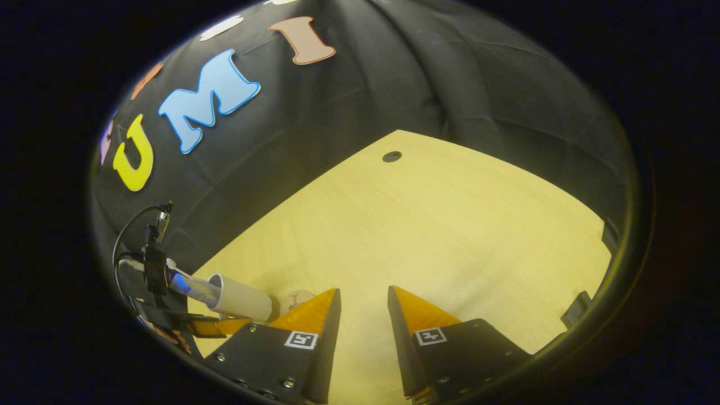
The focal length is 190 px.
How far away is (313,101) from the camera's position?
1.480 ft

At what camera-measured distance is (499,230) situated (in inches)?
8.10

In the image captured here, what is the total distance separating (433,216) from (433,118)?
1.823 ft

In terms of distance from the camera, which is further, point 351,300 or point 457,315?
point 351,300

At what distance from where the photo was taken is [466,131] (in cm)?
49.8

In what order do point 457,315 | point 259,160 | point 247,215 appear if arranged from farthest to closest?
point 247,215, point 259,160, point 457,315

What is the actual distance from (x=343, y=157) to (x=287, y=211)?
0.280 m

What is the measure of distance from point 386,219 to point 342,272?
0.427ft

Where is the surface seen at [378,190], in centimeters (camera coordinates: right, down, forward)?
(3.9, -4.2, 38.9)

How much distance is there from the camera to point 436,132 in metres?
0.645

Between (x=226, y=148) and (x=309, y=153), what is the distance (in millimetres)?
277

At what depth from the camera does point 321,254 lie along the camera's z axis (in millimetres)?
318

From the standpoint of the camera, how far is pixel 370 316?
0.203 metres

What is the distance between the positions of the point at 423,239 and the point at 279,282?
283 millimetres

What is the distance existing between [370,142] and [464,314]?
0.619 m

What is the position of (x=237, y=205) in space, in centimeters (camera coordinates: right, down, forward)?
(-41.8, -0.7, 51.3)

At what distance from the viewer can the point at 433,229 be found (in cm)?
26.3

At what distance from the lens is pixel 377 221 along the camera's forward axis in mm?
325

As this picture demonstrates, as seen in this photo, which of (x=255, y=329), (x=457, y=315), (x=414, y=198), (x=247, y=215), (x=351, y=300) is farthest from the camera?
(x=247, y=215)

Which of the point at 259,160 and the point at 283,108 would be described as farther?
the point at 259,160

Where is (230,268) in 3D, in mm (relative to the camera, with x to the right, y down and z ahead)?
(-380, 203, 398)

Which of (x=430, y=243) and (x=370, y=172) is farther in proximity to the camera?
(x=370, y=172)

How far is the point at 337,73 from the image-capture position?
0.423m
